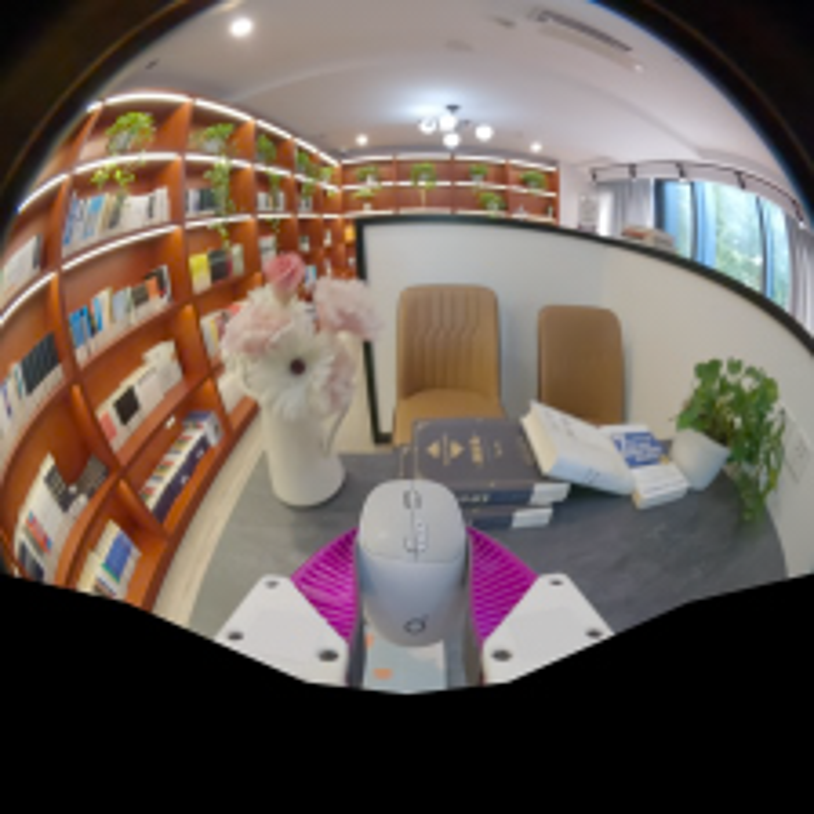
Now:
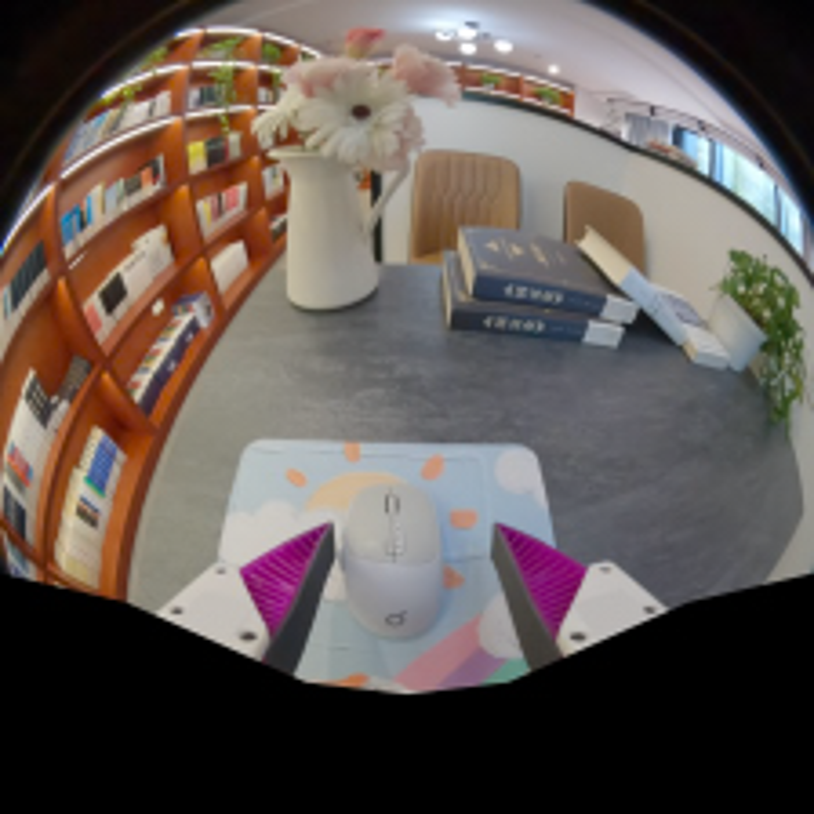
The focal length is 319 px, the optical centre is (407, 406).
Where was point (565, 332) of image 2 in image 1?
[493, 523]
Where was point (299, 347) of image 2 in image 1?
[282, 540]
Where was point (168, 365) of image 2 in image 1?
[180, 478]
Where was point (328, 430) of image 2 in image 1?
hidden
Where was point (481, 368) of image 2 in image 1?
hidden
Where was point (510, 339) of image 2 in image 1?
hidden
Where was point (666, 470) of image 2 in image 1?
hidden
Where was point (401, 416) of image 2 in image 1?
hidden
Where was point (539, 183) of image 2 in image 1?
[518, 305]
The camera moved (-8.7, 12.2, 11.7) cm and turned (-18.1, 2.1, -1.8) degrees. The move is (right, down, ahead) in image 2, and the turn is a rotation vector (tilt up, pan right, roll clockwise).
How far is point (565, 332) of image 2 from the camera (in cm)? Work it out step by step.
Same point in image 1: (493, 523)
Lens distortion: too large to triangulate
Depth ≈ 34.9 cm
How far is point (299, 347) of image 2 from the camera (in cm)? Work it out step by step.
Same point in image 1: (282, 540)
Lens distortion: too large to triangulate
Depth ≈ 33.9 cm
